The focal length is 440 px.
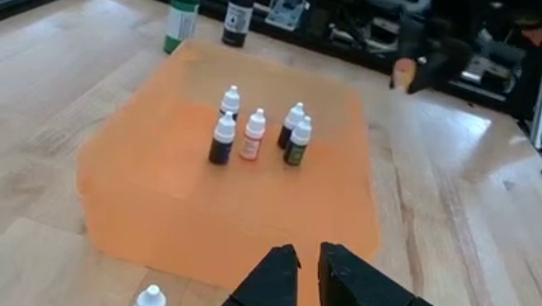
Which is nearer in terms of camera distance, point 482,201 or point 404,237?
point 404,237

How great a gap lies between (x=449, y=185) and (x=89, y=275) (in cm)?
38.5

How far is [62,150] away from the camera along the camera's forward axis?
358mm

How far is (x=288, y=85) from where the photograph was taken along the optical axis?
0.474m

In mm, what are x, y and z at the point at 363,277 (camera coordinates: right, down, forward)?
(17, 23, 82)

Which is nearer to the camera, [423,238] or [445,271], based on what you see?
[445,271]

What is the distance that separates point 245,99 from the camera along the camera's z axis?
0.486 metres

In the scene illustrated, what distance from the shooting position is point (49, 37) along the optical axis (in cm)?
52.5

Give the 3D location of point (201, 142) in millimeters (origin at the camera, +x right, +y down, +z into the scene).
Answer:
(-67, -9, 425)

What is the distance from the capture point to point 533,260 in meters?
0.412

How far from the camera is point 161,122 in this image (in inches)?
17.03

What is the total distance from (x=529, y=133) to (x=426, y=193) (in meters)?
0.351

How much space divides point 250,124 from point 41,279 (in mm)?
211

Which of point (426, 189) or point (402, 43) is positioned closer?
point (426, 189)

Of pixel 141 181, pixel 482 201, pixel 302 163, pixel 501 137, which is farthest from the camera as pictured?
pixel 501 137

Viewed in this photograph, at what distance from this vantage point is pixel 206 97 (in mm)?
491

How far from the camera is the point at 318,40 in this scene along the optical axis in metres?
0.748

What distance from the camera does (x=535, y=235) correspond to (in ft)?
1.482

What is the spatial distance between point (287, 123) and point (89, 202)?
0.210m

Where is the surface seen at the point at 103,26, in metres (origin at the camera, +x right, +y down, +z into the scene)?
(-0.224, -0.168, 0.593)

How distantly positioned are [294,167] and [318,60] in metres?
0.332

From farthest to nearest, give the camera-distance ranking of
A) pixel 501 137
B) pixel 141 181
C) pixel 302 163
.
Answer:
pixel 501 137 > pixel 302 163 > pixel 141 181

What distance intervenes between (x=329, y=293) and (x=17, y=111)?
0.384 metres
